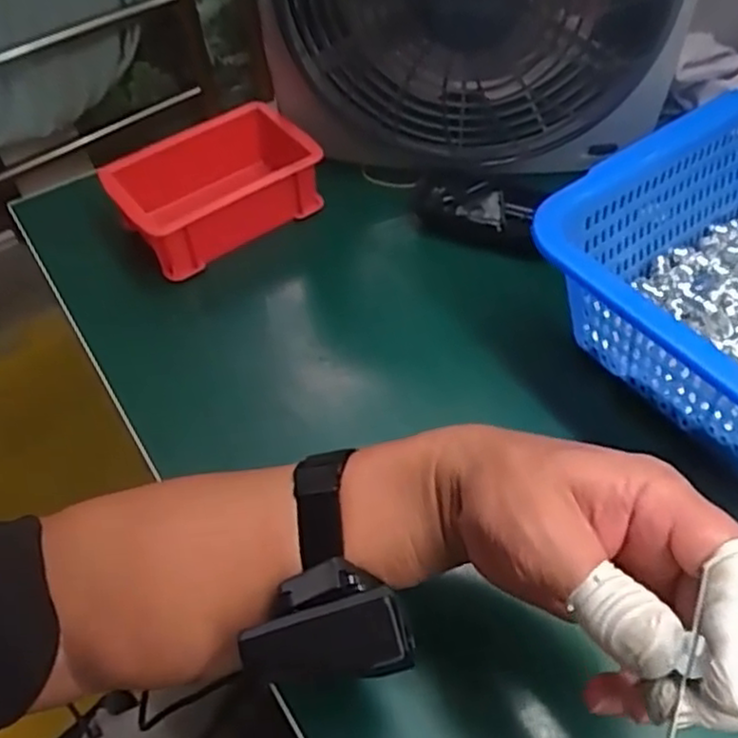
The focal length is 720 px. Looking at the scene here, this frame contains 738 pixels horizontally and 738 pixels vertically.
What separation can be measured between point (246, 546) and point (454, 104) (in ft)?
1.27

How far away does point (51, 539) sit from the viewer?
1.160 feet

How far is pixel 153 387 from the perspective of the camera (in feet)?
2.02

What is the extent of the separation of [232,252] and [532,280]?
23.1cm

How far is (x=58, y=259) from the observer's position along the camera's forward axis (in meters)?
0.57

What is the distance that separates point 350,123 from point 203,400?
0.27 m

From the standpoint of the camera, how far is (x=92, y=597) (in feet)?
1.13

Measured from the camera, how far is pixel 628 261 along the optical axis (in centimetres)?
47.9

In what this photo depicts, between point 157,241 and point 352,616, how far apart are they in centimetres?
32.7

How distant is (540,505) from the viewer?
26.6 centimetres

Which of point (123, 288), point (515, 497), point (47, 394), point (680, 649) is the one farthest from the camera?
point (47, 394)

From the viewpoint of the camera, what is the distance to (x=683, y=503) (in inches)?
10.14

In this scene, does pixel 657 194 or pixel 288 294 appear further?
pixel 288 294

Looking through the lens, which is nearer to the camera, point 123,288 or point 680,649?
point 680,649

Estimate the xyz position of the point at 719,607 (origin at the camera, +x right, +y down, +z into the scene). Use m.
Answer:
(0.112, 0.076, 0.233)

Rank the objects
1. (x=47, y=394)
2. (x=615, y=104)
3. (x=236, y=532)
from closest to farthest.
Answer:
(x=236, y=532) < (x=615, y=104) < (x=47, y=394)

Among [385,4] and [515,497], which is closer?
[515,497]

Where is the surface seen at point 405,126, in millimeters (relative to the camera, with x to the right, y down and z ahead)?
(30, -199, 590)

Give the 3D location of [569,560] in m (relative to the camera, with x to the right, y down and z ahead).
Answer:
(0.070, 0.067, 0.255)

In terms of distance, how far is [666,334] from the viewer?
35.4 centimetres

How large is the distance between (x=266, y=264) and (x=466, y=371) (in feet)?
0.60

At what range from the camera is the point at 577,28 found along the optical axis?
492 mm

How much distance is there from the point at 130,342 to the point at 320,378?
0.517 ft
